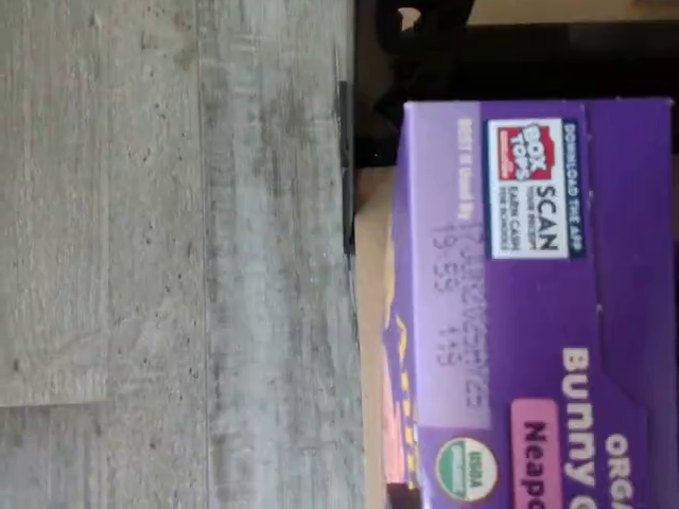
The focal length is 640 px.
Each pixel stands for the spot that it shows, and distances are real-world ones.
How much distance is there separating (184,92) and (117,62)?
46 millimetres

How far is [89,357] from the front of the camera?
37.6cm

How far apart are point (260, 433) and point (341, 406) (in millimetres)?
49

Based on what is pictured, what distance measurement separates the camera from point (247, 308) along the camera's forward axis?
383mm

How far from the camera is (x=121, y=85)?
1.317 ft

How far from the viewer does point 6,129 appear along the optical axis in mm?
396

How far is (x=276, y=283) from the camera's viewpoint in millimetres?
385

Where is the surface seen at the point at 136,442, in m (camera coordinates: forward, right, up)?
(0.369, -0.122, -0.101)

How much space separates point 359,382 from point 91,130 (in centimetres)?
22.5

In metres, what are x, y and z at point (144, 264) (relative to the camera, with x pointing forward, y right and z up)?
(0.385, -0.122, 0.001)

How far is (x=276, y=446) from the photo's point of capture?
371 mm

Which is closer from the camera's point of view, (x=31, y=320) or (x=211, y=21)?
(x=31, y=320)

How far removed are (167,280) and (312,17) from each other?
19.0 centimetres

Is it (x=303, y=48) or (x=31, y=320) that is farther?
(x=303, y=48)

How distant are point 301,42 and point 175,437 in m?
0.253

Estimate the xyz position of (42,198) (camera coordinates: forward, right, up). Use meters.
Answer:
(0.390, -0.185, 0.041)

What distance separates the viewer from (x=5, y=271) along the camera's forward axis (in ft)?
1.258

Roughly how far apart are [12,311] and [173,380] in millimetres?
104

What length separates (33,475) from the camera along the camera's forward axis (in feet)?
1.200

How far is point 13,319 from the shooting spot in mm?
379
